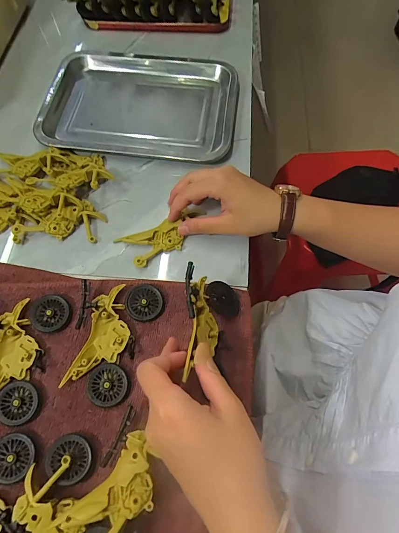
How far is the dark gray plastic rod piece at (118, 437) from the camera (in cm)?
27.6
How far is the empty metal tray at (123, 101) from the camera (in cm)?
45.1
